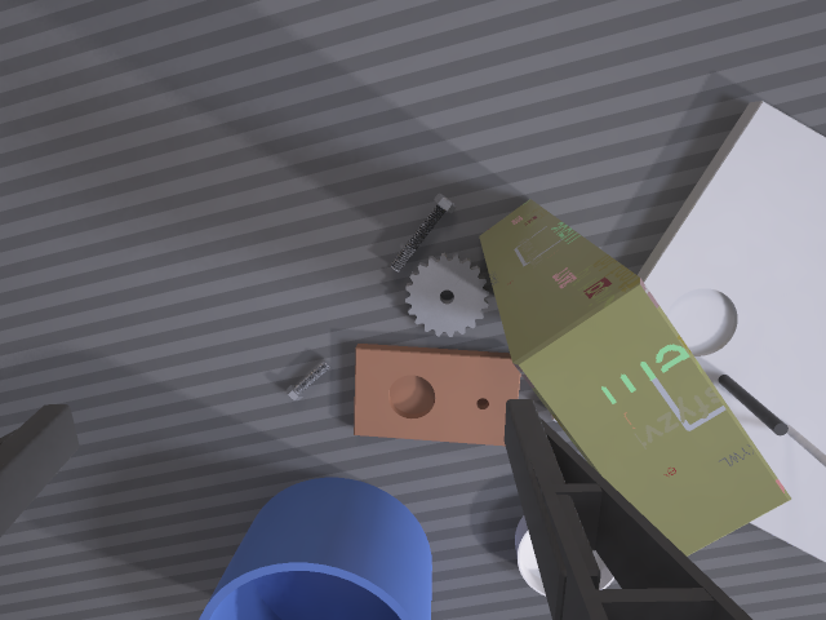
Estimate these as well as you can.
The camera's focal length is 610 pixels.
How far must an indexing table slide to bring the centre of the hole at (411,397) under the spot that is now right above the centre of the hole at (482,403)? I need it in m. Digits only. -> 0.036
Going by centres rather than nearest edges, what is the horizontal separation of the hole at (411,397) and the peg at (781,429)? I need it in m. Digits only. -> 0.152
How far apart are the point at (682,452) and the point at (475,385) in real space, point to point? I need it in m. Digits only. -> 0.182
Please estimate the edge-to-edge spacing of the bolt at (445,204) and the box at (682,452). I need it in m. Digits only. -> 0.017
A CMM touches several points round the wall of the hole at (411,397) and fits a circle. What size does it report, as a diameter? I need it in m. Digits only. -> 0.024
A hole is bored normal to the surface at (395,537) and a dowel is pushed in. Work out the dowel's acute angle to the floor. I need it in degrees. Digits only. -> 1
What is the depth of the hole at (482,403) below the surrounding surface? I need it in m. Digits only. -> 0.005
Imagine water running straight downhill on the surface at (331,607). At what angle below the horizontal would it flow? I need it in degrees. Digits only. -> 0
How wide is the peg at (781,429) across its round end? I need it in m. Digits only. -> 0.005
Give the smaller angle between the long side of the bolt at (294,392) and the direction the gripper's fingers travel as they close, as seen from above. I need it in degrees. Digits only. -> 42
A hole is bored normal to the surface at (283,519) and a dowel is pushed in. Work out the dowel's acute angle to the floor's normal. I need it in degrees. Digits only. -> 89
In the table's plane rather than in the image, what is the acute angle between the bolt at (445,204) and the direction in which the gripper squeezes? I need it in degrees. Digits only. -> 52
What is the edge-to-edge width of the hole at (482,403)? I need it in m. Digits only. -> 0.006
